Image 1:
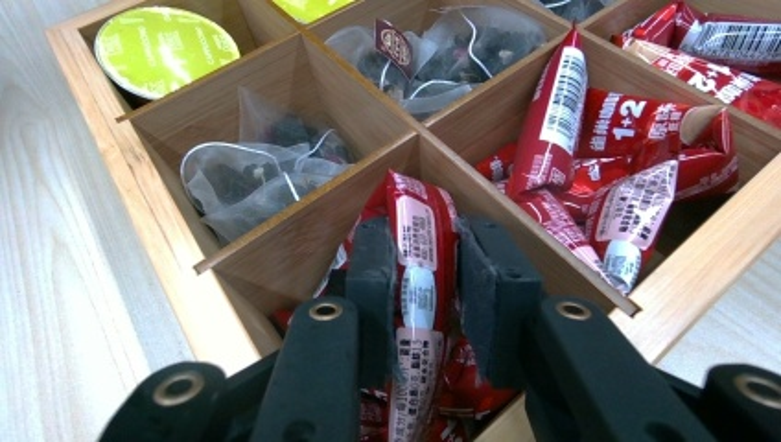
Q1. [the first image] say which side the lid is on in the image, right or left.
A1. Left.

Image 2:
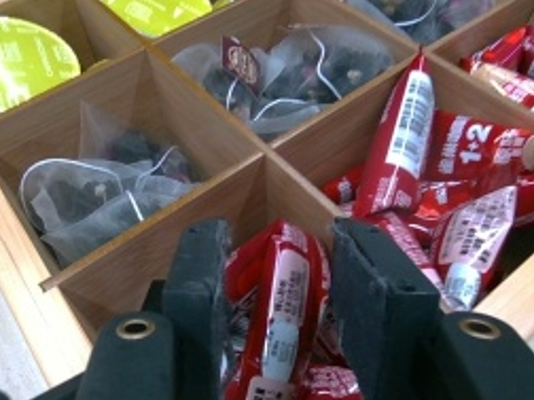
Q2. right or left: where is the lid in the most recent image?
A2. Left.

